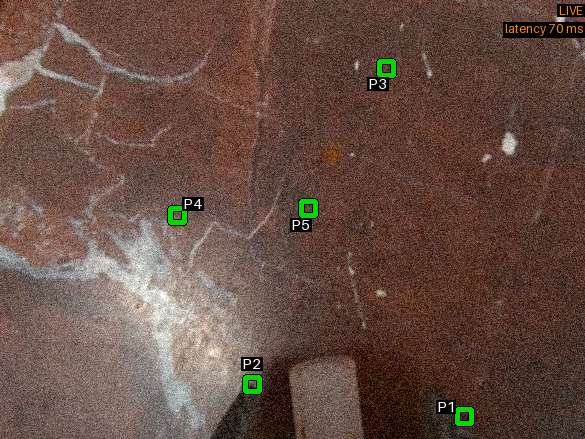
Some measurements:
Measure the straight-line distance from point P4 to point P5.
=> about 34 mm
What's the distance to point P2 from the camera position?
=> about 108 mm
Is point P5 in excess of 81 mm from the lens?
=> yes
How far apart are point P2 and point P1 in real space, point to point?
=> about 53 mm
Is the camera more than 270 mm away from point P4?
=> no
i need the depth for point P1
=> about 101 mm
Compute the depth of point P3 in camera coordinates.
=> about 102 mm
